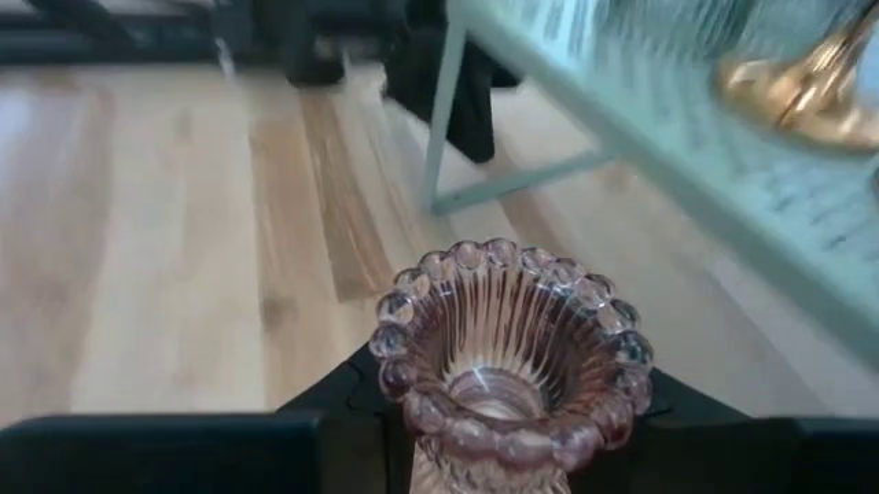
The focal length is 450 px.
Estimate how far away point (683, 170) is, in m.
0.128
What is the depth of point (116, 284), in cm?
25.0
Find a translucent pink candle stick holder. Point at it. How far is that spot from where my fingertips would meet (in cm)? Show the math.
Where the fingertips would meet: pixel (484, 326), depth ≈ 10.9 cm
Translucent pink candle stick holder: pixel (507, 360), depth ≈ 9.4 cm
Forward = object depth - fingertip depth = 9.4 - 10.9 = -1.5 cm
Right of the fingertips ≈ 0.3 cm
Down from the fingertips ≈ 0.5 cm
Straight-line distance = √(forward² + right² + down²) = √((-1.5)² + 0.3² + 0.5²) = 1.6 cm
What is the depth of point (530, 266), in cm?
8.6
